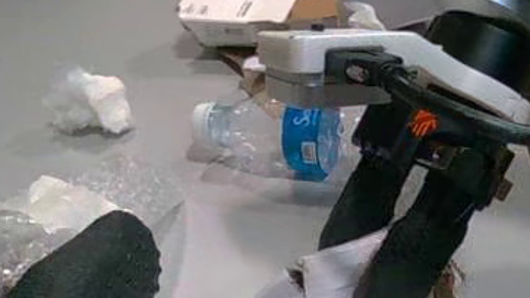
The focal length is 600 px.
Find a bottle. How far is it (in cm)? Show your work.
Location: (267, 138)
Opposite edges: (192, 127), (341, 146)
Span in pixels = sqrt((341 - 192)^2 + (146 - 127)^2) = 150 px
True span ≈ 9.4 cm
Distance from the camera = focal length * true span / span in pixels = 600 * 9.4 / 150 = 37.6 cm
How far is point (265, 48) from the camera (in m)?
0.213
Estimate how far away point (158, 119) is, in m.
0.454
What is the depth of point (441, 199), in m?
0.226
